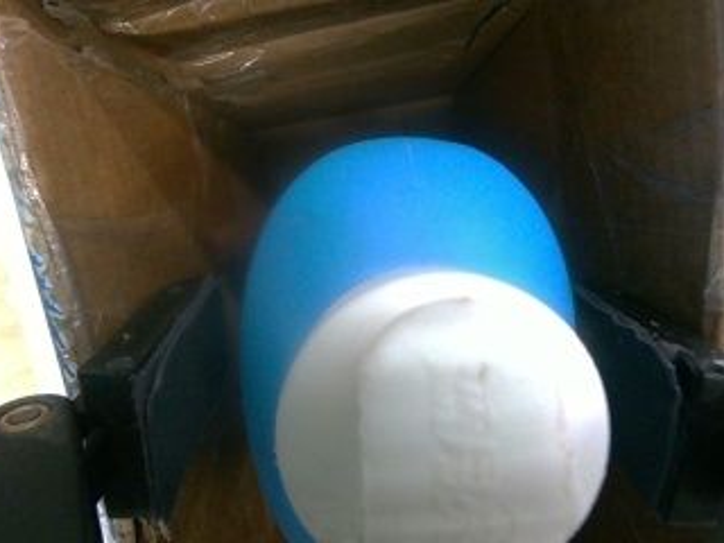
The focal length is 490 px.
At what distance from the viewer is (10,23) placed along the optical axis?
7.0 cm

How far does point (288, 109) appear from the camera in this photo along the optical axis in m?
0.183

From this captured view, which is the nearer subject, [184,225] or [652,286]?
[652,286]

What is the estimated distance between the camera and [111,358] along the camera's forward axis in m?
0.064

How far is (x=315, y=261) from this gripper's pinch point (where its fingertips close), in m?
0.055

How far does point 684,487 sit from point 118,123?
112mm

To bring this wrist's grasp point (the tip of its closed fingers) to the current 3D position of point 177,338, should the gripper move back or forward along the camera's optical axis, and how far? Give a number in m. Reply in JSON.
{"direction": "back", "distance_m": 0.042}

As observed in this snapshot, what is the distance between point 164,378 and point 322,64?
0.108m

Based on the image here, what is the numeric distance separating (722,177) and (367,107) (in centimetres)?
15.7

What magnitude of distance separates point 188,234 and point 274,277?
2.58 inches

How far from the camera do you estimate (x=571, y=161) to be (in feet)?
0.367

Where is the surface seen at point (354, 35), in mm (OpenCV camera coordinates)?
(-2, -62, 129)

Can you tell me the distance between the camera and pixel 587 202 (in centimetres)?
10.6

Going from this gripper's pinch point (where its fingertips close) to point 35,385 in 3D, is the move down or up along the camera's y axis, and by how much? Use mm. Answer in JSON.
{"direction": "down", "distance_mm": 55}

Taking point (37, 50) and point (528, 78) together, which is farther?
point (528, 78)

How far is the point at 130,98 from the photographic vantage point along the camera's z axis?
102mm

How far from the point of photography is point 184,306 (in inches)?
3.11

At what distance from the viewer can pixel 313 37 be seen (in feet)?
0.416

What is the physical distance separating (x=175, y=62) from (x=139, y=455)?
97 mm

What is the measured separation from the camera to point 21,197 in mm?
69

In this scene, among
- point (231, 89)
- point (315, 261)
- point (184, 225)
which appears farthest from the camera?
point (231, 89)

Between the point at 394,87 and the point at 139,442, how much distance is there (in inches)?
6.13

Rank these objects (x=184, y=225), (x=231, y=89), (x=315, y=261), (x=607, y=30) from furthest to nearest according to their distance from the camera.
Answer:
(x=231, y=89), (x=184, y=225), (x=607, y=30), (x=315, y=261)

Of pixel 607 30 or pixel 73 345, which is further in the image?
pixel 607 30

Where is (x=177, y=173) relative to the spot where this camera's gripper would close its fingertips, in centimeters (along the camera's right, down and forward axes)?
(-5.0, -3.2, 0.6)

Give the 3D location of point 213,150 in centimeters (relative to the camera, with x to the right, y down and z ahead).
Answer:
(-4.6, -3.7, 15.0)

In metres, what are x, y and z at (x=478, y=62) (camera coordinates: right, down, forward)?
(0.039, -0.070, 0.165)
